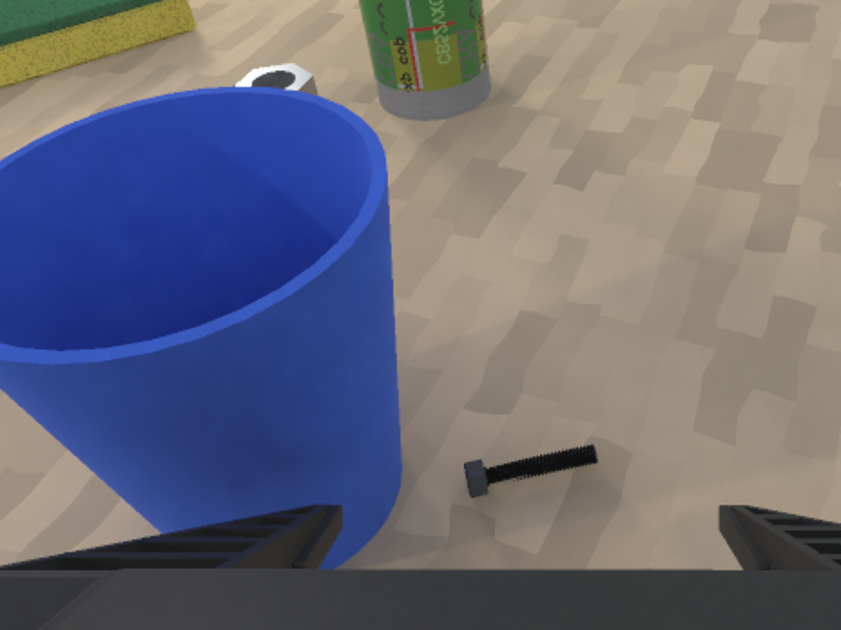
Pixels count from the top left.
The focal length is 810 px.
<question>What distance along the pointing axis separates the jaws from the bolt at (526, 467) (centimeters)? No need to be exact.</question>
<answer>approximately 5 centimeters</answer>
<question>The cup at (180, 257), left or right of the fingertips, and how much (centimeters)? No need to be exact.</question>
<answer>left by 9 centimeters</answer>
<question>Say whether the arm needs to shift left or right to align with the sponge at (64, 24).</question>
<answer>left</answer>
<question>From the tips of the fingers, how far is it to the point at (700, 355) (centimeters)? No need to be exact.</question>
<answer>approximately 11 centimeters</answer>
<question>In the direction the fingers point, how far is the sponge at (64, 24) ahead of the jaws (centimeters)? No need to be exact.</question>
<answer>approximately 27 centimeters</answer>
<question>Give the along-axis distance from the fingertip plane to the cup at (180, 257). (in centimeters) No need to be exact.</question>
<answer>approximately 5 centimeters</answer>
